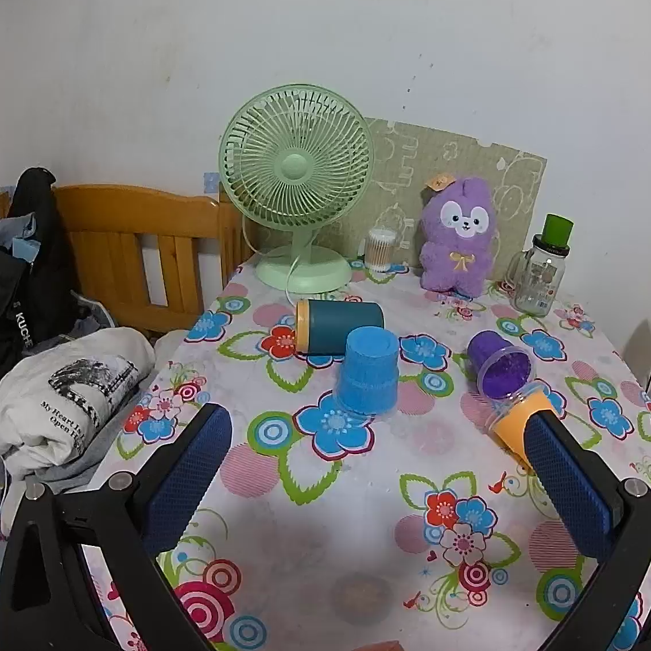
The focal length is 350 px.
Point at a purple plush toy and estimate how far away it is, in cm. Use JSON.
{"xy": [456, 219], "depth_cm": 61.0}
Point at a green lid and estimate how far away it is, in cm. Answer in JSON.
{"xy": [558, 227], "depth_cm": 54.9}
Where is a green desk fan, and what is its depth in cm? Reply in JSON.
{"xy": [297, 149], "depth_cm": 42.4}
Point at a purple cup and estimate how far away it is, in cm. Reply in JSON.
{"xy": [501, 364], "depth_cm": 41.9}
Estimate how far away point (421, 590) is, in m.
0.206
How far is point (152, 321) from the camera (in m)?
0.779
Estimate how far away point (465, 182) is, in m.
0.628
